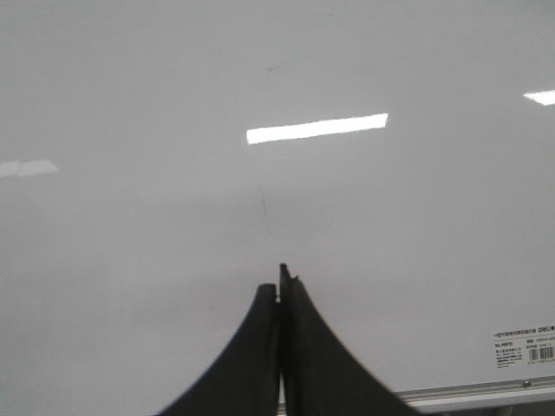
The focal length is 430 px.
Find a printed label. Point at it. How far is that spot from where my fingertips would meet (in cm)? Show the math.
Where the fingertips would meet: pixel (285, 315), depth ≈ 11.7 cm
Printed label: pixel (522, 349), depth ≈ 31.3 cm
Forward = object depth − fingertip depth = 31.3 − 11.7 = 19.6 cm
Right of the fingertips ≈ 17.7 cm
Down from the fingertips ≈ 7.9 cm
Straight-line distance = √(forward² + right² + down²) = √(19.6² + 17.7² + 7.9²) = 27.6 cm
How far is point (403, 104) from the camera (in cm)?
30.1
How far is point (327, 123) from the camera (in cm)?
30.4
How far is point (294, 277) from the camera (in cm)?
31.5
